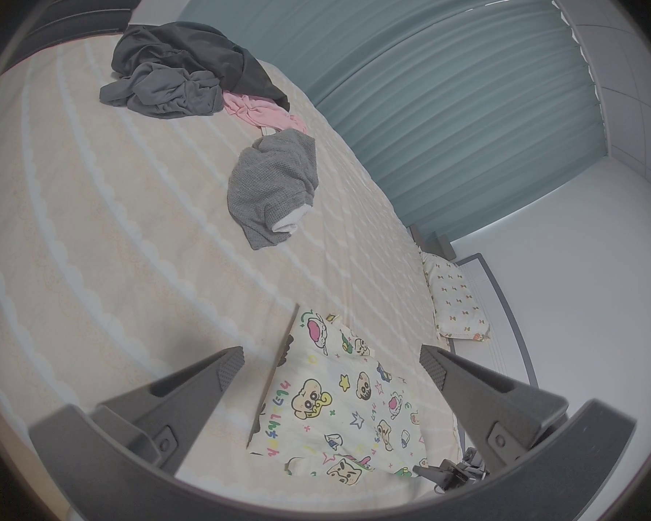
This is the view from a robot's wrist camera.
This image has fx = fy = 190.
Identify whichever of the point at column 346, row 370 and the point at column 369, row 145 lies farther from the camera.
point at column 369, row 145

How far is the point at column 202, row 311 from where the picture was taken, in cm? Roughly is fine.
17

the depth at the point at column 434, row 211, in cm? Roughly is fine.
153

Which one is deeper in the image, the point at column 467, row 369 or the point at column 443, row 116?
point at column 443, row 116

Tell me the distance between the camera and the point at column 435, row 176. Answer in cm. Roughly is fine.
131

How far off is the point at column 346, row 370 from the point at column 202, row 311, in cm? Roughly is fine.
19

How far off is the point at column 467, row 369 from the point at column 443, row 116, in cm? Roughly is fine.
161

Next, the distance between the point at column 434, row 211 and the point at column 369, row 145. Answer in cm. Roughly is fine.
83

